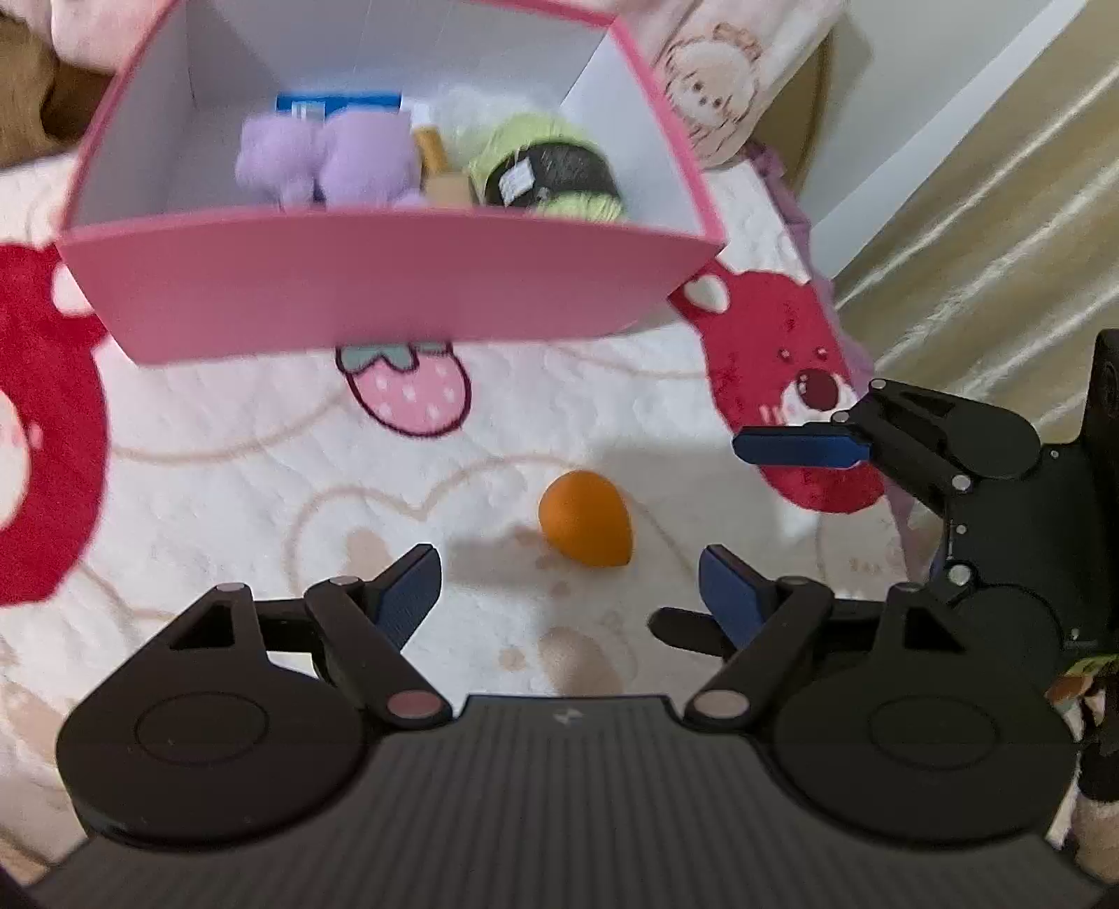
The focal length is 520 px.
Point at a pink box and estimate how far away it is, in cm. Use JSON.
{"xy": [392, 287], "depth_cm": 20.6}
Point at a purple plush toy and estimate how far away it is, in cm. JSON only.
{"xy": [329, 161], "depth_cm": 21.9}
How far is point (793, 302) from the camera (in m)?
0.402
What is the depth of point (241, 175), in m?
0.196
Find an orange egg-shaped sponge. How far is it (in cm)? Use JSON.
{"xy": [585, 518], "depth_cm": 24.1}
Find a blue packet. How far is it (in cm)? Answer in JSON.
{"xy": [336, 103], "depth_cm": 26.0}
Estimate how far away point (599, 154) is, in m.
0.272
